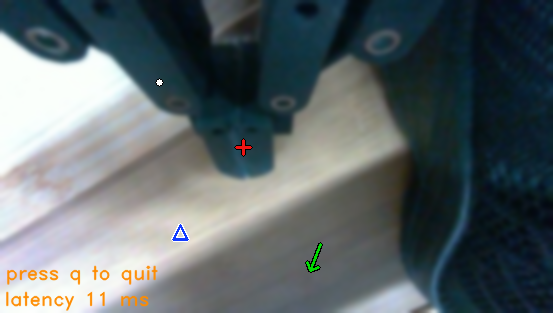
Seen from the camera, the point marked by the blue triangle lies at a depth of 0.138m.
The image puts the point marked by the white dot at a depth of 0.065m.
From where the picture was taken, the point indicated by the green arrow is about 0.165m away.
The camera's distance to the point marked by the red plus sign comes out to 0.084m.
